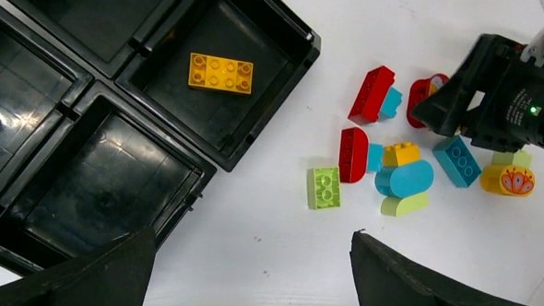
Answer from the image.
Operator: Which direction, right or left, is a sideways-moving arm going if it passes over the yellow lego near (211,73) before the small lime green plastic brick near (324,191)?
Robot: right
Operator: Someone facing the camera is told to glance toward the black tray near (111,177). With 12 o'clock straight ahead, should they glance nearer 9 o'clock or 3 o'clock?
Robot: 3 o'clock
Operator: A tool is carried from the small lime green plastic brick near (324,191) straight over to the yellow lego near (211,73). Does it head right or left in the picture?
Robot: left
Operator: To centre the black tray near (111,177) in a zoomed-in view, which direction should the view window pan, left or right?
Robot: left
